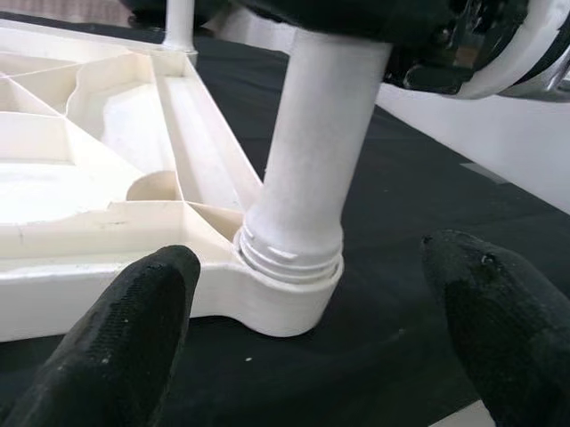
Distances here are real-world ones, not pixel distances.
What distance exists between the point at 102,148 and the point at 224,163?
82 millimetres

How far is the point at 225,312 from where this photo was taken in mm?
158

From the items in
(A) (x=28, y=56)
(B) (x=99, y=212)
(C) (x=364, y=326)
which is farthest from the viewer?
(A) (x=28, y=56)

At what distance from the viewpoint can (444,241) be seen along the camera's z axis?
9.0 cm

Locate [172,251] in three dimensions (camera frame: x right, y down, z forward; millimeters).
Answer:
(-29, 9, 91)

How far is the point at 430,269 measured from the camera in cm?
9.2

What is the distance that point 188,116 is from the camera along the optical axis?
1.068 ft

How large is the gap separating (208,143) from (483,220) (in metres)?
0.26

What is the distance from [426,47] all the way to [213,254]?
112 mm

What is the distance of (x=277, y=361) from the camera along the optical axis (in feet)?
0.51

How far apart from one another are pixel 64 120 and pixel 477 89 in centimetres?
22.0

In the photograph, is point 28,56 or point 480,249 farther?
point 28,56

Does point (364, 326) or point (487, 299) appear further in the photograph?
point (364, 326)

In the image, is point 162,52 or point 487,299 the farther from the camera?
point 162,52

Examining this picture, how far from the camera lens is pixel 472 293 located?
2.96 inches

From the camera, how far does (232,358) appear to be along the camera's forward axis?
0.494 ft

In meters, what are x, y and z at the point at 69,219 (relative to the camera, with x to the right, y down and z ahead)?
(-0.086, 0.002, 0.145)

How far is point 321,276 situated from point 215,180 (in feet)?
0.39

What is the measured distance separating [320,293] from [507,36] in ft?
0.36

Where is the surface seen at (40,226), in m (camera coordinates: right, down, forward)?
(-0.095, 0.004, 0.142)

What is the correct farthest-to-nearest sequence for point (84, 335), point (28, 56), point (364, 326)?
1. point (28, 56)
2. point (364, 326)
3. point (84, 335)

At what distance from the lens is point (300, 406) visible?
0.14 m

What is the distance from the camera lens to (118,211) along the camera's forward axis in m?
0.15
